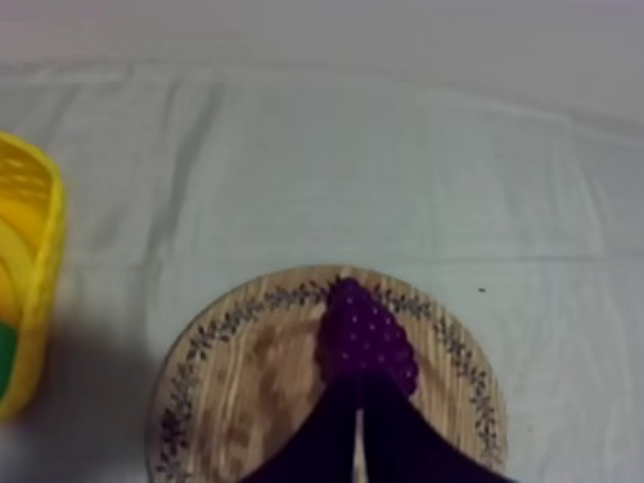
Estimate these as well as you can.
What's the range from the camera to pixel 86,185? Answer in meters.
0.466 m
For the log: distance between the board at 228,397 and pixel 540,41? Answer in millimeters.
539 mm
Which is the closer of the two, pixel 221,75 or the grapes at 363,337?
the grapes at 363,337
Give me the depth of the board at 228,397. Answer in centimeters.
43.2 cm
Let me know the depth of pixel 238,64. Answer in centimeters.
54.8 cm
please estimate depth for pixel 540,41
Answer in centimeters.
53.9 cm
